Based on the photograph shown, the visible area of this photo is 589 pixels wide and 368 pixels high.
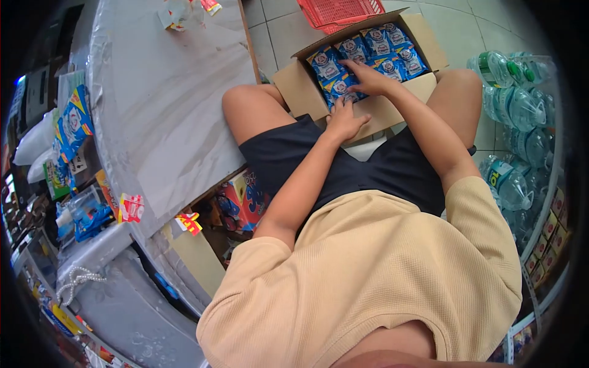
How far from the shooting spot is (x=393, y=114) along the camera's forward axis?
443 millimetres

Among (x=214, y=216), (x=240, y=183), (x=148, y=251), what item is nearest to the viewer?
(x=148, y=251)

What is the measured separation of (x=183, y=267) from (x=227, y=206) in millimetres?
243

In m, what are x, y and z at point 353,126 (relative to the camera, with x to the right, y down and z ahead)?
(0.146, -0.134, 0.404)

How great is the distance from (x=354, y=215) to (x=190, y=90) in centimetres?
44.2

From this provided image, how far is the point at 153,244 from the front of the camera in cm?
26.4

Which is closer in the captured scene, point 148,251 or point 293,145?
point 148,251

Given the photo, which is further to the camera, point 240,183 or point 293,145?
point 240,183

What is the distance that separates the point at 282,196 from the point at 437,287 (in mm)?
319

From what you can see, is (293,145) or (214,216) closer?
(293,145)

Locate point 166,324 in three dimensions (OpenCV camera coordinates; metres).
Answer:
(-0.268, 0.303, 0.254)

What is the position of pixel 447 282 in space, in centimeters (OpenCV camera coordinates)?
(16.4, 10.3, 12.5)

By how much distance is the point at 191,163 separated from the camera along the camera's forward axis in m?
0.375

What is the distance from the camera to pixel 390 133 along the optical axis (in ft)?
1.629

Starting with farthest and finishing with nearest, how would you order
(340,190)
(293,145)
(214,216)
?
(214,216) > (293,145) > (340,190)

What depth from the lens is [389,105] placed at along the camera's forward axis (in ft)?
1.464

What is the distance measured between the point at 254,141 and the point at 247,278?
319mm

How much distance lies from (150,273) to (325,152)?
1.508 ft

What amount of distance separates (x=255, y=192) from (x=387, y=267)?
480 mm

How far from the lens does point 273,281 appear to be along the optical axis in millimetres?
219

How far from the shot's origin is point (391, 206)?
1.007 feet

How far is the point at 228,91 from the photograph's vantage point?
1.446 ft

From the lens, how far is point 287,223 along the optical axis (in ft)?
1.240
